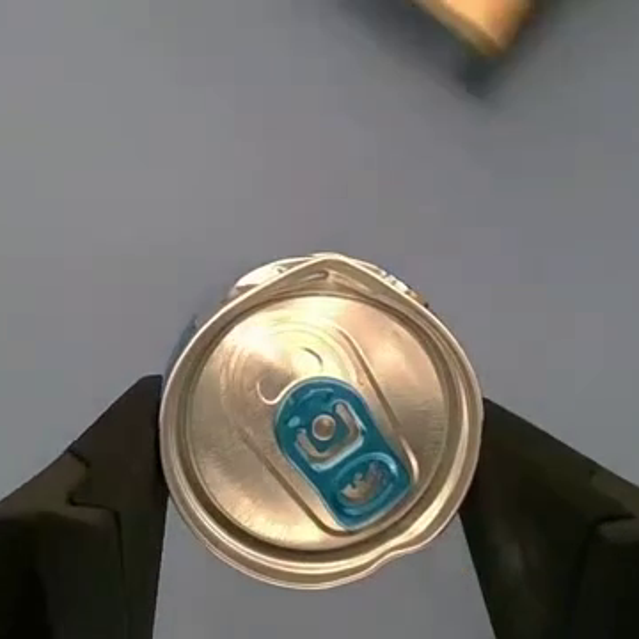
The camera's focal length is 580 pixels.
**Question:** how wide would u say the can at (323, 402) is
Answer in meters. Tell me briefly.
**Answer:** The breadth of the can at (323, 402) is about 0.050 m.

